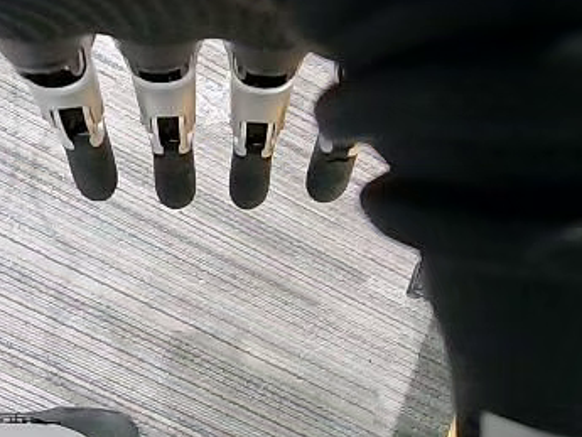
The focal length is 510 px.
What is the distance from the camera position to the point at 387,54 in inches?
2.40

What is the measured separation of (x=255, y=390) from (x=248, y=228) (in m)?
0.197

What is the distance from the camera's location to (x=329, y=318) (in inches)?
24.64

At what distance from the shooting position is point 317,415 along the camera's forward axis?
578mm

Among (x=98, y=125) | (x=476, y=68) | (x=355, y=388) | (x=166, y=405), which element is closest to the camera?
(x=476, y=68)

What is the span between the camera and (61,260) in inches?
21.22

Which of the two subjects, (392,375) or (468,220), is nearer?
(468,220)

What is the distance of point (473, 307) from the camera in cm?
6.6

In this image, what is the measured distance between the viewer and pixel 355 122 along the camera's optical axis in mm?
68

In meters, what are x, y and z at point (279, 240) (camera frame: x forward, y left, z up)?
(0.640, 0.015, -0.029)

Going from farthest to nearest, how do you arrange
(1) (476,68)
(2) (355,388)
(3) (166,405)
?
1. (2) (355,388)
2. (3) (166,405)
3. (1) (476,68)

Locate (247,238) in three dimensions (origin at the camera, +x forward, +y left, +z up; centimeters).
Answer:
(62.7, 5.4, -2.6)

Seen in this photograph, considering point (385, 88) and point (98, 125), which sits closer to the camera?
point (385, 88)

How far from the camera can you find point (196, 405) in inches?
21.16

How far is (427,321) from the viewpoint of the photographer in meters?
0.668

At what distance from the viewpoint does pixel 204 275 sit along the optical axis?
1.943 feet

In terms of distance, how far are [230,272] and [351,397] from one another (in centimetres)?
20.8

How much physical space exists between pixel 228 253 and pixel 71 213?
189 millimetres

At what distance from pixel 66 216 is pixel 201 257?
16.2 centimetres

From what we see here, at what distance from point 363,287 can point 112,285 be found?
12.26 inches

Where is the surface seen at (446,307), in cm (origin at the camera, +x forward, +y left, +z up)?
(6.9, -2.0, -1.2)

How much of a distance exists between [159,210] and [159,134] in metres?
0.439
